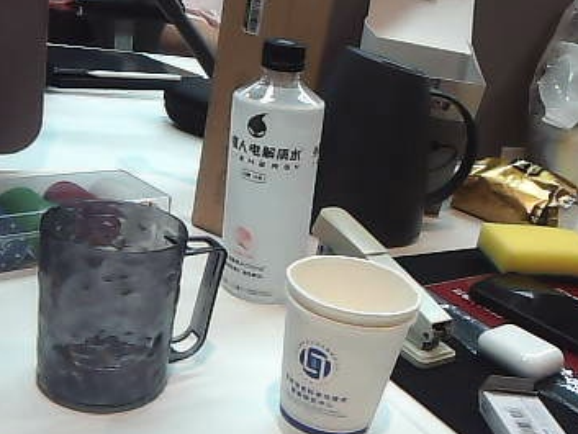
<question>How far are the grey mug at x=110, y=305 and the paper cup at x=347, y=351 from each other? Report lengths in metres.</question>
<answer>about 0.125 m</answer>
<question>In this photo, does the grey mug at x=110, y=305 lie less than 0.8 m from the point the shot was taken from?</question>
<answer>yes</answer>
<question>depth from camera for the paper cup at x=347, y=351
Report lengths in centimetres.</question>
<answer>about 38.0 cm</answer>
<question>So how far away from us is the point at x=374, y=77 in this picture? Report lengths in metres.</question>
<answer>about 0.700 m</answer>
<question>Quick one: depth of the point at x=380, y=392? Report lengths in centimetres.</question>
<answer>about 40.6 cm</answer>
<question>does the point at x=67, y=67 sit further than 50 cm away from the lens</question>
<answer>yes</answer>
